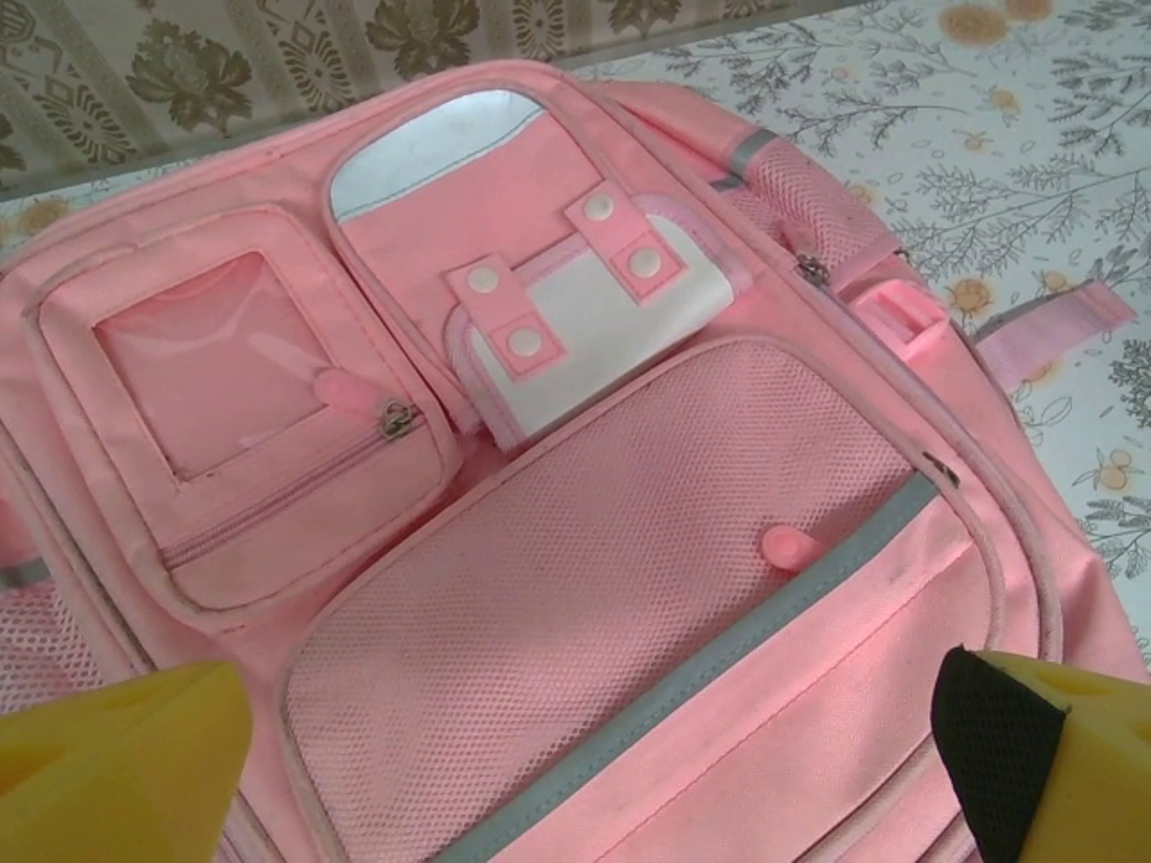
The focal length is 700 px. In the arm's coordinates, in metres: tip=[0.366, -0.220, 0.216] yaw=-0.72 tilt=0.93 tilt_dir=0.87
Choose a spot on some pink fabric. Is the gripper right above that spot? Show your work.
Pink fabric: pixel (1036, 337)
Spot straight below the gripper: (603, 744)
Offset right in the picture ~ 0.208 m
Offset up in the picture ~ 0.177 m
Picture right, in the arm's axes = (cos(yaw), sin(yaw)) = (cos(-0.72), sin(-0.72)) = (0.752, -0.659)
Picture up, in the arm's axes = (-sin(yaw), cos(yaw)) = (0.659, 0.752)
Move = offset right * picture right + offset up * picture up = 0.208 * (0.752, -0.659) + 0.177 * (0.659, 0.752) = (0.273, -0.004) m
Target = tip + move = (0.366, -0.220) + (0.273, -0.004) = (0.639, -0.224) m
Length of the move = sqrt(0.273**2 + (-0.004)**2) = 0.273 m
Lined up (within 0.02 m)? 0.273 >= 0.02, so no
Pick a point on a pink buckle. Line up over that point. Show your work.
Pink buckle: pixel (901, 313)
Spot straight below the gripper: (603, 744)
Offset right in the picture ~ 0.121 m
Offset up in the picture ~ 0.156 m
Picture right, in the arm's axes = (cos(yaw), sin(yaw)) = (cos(-0.72), sin(-0.72)) = (0.752, -0.659)
Picture up, in the arm's axes = (-sin(yaw), cos(yaw)) = (0.659, 0.752)
Move = offset right * picture right + offset up * picture up = 0.121 * (0.752, -0.659) + 0.156 * (0.659, 0.752) = (0.194, 0.038) m
Target = tip + move = (0.366, -0.220) + (0.194, 0.038) = (0.560, -0.182) m
Length of the move = sqrt(0.194**2 + 0.038**2) = 0.198 m
Lined up already (within 0.02 m)? 0.198 >= 0.02, so no
